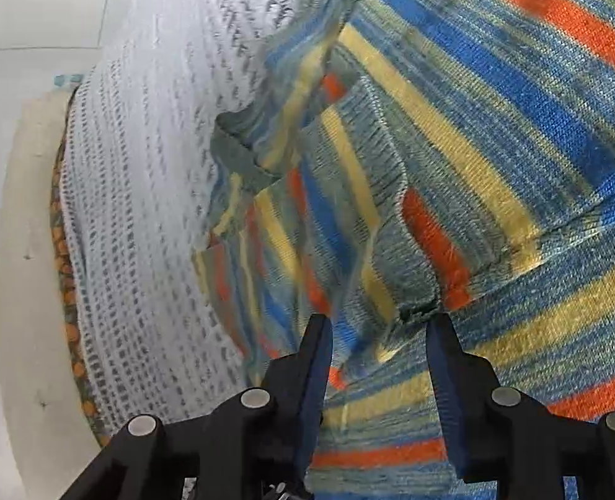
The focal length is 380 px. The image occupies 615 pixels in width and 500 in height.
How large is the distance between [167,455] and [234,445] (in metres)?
0.018

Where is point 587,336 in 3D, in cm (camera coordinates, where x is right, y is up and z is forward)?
(7.3, -2.5, 8.0)

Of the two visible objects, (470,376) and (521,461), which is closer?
(521,461)

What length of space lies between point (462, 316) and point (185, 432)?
0.089m

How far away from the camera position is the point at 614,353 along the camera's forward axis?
7.3 cm

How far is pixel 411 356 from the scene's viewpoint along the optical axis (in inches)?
5.27

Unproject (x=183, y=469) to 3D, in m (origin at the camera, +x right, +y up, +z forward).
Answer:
(-0.030, -0.050, 0.074)

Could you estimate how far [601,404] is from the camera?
0.075 metres

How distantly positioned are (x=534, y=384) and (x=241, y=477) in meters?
0.085

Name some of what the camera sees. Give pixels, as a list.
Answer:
- shirt (585, 98)

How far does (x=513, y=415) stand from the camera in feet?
0.218

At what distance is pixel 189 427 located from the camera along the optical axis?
8.1cm

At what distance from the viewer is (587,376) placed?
0.260 ft

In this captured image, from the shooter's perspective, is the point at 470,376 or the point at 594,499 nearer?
the point at 594,499

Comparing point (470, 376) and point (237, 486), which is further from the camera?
point (470, 376)

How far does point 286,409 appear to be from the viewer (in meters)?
0.084

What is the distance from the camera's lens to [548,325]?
90mm

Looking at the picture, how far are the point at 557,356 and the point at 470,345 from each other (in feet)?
0.098
